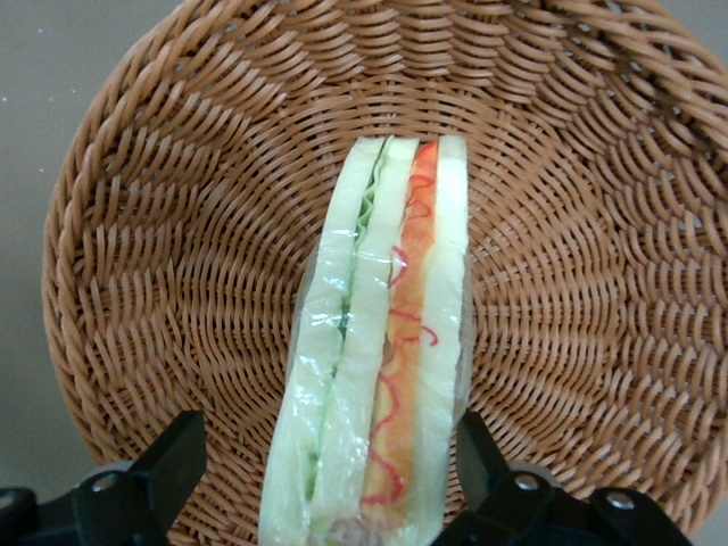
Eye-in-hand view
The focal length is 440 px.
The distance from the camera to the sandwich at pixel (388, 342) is 13.2 cm.
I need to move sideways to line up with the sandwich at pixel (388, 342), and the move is 1.8 cm to the right.
